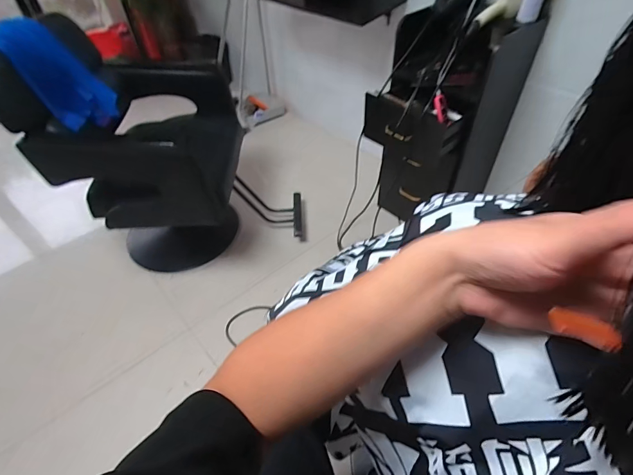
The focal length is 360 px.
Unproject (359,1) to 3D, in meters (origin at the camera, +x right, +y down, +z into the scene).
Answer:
(0.152, -0.837, 1.305)

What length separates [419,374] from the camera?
0.291m

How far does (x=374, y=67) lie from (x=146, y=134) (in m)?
1.381

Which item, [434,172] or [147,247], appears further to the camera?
[147,247]

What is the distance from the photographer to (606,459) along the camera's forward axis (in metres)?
0.215

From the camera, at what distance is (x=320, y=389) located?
0.259 meters

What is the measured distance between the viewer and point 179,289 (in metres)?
1.415

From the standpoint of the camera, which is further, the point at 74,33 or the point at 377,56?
the point at 377,56

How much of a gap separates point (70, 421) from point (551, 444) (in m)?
1.302

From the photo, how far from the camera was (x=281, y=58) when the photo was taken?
2.129 m

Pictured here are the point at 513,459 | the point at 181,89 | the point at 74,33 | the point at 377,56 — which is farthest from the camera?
the point at 377,56

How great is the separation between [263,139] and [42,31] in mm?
1271

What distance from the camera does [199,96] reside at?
4.732 feet

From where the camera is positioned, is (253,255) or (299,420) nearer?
(299,420)

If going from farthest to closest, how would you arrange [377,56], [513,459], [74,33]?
[377,56] > [74,33] > [513,459]

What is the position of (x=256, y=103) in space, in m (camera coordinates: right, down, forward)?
(-0.376, -0.826, 2.237)

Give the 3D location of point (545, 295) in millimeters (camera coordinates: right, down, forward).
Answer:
(133, 34, 209)

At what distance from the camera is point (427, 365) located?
28.6cm

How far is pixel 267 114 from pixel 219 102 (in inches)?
32.79

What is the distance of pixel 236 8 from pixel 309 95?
59.2cm

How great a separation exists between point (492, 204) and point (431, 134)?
921 millimetres

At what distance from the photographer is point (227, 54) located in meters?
2.412

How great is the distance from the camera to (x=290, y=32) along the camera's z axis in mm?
2051
